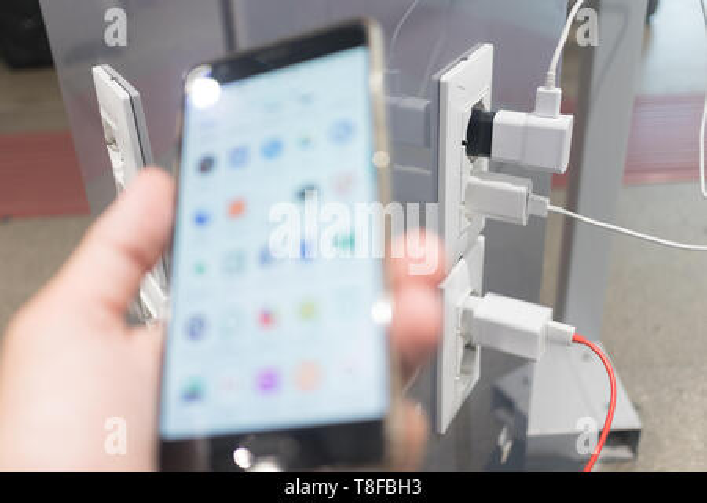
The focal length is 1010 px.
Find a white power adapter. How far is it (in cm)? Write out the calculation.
Pixel: (525, 134)
Endpoints: (467, 137), (571, 132)
Apparent size = sqrt((571 - 467)**2 + (137 - 132)**2) = 104 px
Physical size ~ 4.5 cm
Depth = focal length * physical size / apparent size = 1010 * 4.5 / 104 = 43.7 cm
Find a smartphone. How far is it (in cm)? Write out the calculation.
Pixel: (266, 297)
Endpoints: (266, 458), (294, 40)
Apparent size = sqrt((294 - 266)**2 + (458 - 40)**2) = 419 px
Physical size ~ 15.0 cm
Depth = focal length * physical size / apparent size = 1010 * 15.0 / 419 = 36.2 cm
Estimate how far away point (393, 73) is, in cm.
50.5
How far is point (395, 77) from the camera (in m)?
0.506
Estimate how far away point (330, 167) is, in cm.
36.5
